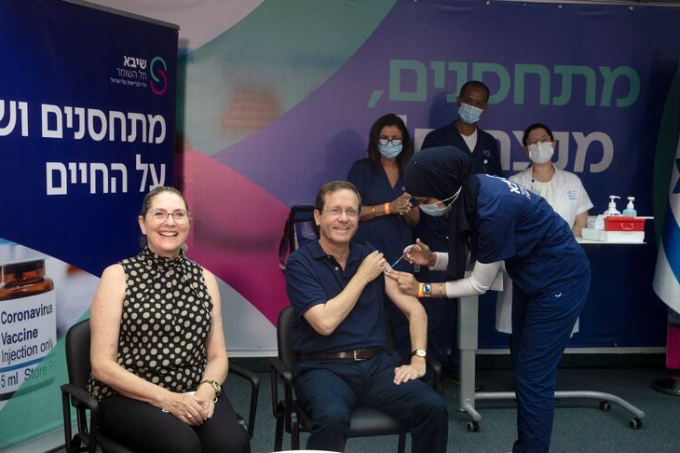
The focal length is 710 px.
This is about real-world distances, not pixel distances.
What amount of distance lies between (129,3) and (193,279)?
2.57 metres

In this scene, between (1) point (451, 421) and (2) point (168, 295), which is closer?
(2) point (168, 295)

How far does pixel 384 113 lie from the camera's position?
15.3ft

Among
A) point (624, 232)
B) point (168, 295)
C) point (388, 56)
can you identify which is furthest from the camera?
point (388, 56)

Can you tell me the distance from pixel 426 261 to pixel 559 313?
564mm

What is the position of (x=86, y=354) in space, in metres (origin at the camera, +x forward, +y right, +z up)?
(2.44, -0.86, -0.44)

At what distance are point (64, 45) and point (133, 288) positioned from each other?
4.84 feet

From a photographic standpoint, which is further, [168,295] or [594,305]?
[594,305]

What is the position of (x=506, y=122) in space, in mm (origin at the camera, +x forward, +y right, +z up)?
(4715, 1102, 689)

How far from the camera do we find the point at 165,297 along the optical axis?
2.43m

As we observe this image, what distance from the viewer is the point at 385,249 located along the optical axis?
161 inches

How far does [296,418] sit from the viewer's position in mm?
2431

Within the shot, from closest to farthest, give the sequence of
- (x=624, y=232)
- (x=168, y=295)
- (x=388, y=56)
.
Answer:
(x=168, y=295)
(x=624, y=232)
(x=388, y=56)

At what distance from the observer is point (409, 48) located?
4.64 m

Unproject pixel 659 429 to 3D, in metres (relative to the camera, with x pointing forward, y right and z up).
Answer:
(3.71, 1.67, -1.06)

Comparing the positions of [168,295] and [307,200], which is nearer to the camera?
[168,295]

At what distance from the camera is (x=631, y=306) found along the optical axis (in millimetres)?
4862

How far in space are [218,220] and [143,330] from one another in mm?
2274

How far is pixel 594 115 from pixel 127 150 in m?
3.03

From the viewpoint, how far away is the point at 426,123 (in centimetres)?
469

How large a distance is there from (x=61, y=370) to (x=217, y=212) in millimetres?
1565

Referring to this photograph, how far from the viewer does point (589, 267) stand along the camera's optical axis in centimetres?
285

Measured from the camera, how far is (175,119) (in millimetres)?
4343
